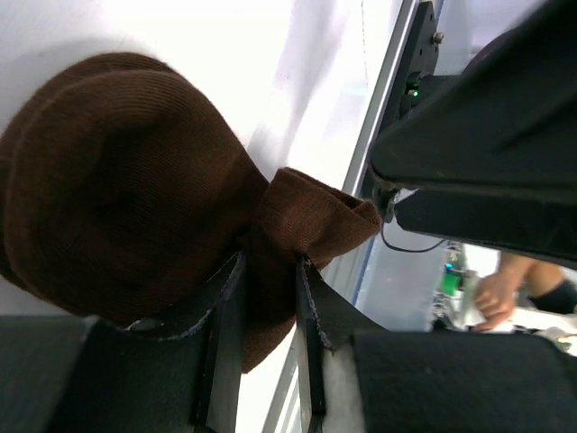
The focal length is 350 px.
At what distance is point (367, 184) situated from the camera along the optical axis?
0.912ft

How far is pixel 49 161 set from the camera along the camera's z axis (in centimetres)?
8.5

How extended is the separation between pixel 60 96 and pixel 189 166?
0.05 metres

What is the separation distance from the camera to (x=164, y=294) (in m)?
0.13

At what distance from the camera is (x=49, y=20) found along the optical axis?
9.0cm

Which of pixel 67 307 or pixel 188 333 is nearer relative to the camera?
pixel 188 333

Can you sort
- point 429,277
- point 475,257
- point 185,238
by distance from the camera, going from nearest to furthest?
point 185,238 < point 429,277 < point 475,257

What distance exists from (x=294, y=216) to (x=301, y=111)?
85mm

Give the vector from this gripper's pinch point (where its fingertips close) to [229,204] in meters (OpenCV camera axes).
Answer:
(-0.018, -0.024, 0.000)

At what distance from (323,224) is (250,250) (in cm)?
3.1

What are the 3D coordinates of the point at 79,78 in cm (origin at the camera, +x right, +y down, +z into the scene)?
(-5.5, -3.7, 9.2)

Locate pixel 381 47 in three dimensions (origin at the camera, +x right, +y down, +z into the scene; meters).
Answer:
(0.074, -0.133, 0.272)

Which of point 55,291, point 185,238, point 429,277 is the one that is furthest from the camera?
point 429,277

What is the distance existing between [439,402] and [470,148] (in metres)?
0.09

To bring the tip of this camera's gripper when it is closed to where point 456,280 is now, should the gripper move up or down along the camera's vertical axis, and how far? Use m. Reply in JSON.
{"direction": "down", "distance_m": 0.117}

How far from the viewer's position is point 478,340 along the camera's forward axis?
0.03m

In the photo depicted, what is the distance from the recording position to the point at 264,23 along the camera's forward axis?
0.16 meters

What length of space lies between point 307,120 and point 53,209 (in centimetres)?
14.3

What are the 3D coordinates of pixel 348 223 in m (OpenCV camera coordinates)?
(0.023, 0.002, 0.133)

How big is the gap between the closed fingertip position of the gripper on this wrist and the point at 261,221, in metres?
0.02

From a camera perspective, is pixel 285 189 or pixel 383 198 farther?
pixel 383 198

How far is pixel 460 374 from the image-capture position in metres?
0.03

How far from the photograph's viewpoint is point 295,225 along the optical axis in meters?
0.13

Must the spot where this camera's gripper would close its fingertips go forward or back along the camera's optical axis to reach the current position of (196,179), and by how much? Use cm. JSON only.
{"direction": "back", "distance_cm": 1.9}

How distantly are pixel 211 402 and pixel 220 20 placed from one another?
0.13 meters

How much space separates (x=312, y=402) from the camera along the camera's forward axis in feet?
0.21

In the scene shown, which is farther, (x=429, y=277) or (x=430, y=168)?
(x=429, y=277)
